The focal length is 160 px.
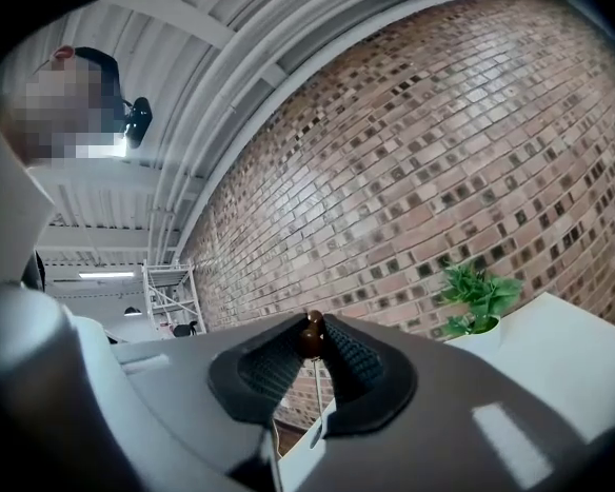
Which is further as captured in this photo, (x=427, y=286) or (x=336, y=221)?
(x=336, y=221)

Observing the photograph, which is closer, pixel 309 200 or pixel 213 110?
pixel 309 200

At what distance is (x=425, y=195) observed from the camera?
465 mm

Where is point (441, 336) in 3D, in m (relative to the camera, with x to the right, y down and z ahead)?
(0.483, 0.340, 0.428)

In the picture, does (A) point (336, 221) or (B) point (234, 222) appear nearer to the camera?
(A) point (336, 221)

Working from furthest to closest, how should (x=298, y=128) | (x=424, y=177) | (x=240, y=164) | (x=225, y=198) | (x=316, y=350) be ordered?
(x=225, y=198)
(x=240, y=164)
(x=298, y=128)
(x=424, y=177)
(x=316, y=350)

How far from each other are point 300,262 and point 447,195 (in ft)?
2.280

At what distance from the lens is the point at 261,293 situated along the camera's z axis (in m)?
1.004

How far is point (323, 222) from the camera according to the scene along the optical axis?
2.372 ft

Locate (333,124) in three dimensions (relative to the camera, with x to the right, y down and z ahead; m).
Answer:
(0.126, -0.618, 0.680)

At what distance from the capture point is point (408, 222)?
0.509 m

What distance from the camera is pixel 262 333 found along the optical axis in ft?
0.259

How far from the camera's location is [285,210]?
866 millimetres

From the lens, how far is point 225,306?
1.334 meters

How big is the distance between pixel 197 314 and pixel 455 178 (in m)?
2.558

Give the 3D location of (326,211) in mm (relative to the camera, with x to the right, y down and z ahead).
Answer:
(89, -159, 712)

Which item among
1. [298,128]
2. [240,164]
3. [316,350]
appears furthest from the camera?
[240,164]

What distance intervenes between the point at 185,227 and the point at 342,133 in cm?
261.8

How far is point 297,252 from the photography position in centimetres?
81.8

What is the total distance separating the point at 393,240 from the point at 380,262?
3.85 inches

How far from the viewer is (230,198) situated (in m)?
1.269

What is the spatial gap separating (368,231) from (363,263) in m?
0.132

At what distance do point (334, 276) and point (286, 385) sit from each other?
63.2 cm
